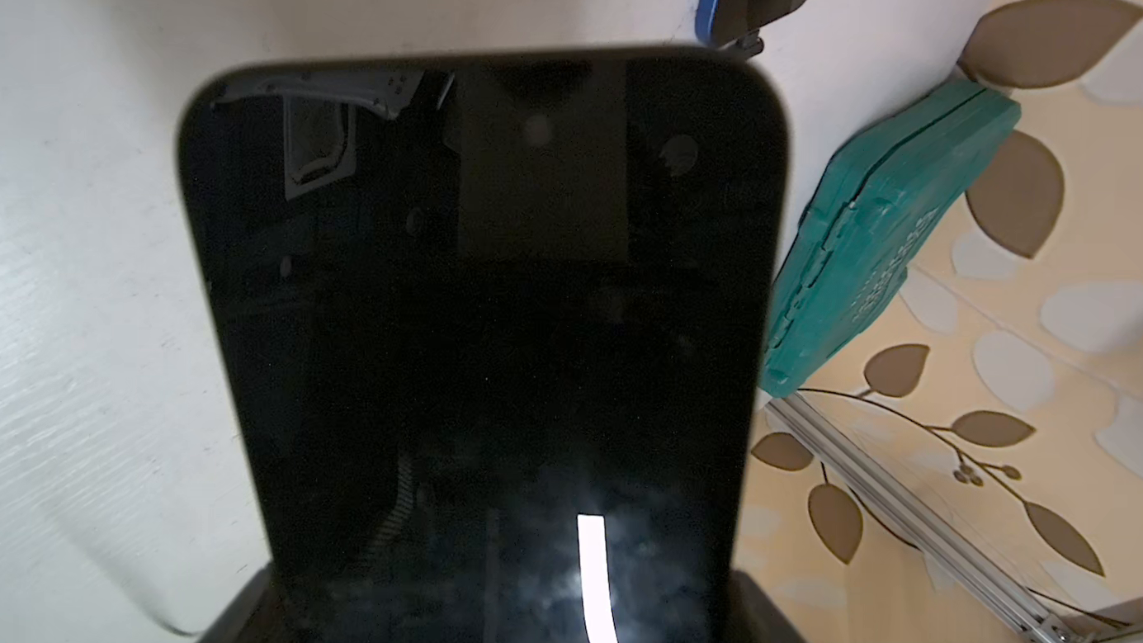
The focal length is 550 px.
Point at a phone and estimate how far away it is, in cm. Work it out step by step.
Location: (487, 236)
Edge pixels: (240, 421), (750, 414)
Apparent size = sqrt((750 - 240)^2 + (421 - 414)^2) = 510 px
Real size ≈ 7.2 cm
Depth = focal length * real size / apparent size = 550 * 7.2 / 510 = 7.8 cm
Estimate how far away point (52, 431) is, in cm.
15.4
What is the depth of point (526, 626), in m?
0.090
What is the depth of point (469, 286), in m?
0.073
